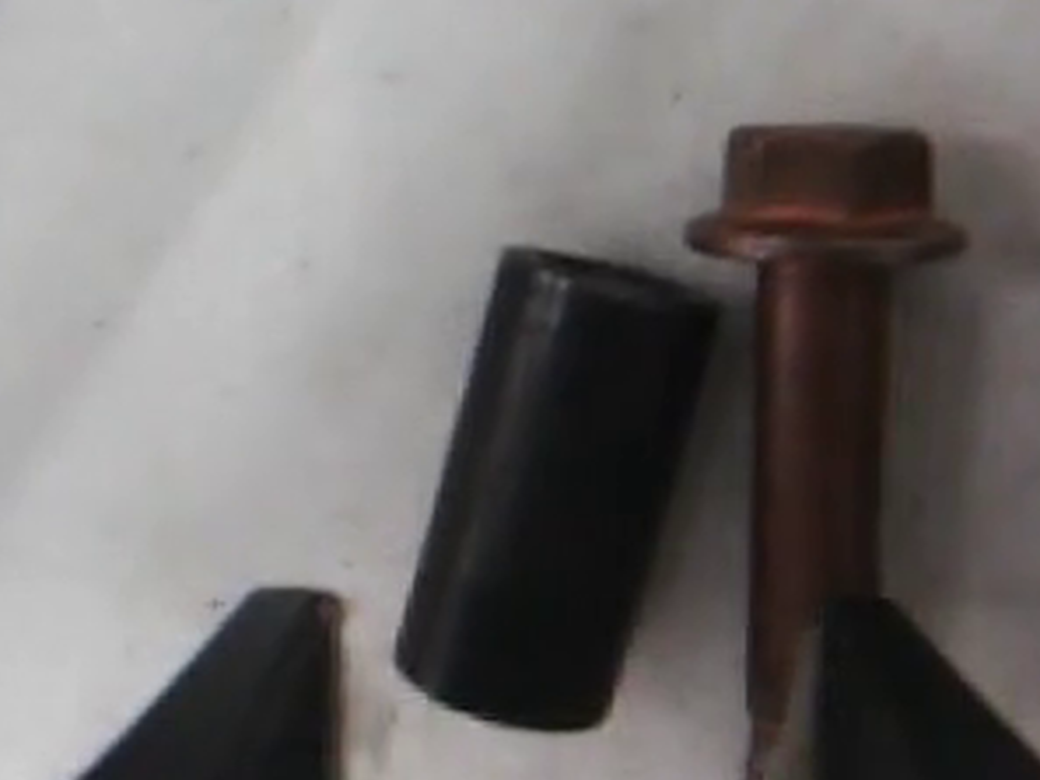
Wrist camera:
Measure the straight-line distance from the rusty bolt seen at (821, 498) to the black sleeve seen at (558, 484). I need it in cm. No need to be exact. 2cm
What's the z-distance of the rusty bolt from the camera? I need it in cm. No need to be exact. 13cm
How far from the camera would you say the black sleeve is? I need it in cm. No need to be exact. 13cm
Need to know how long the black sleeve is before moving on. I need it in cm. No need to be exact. 4cm
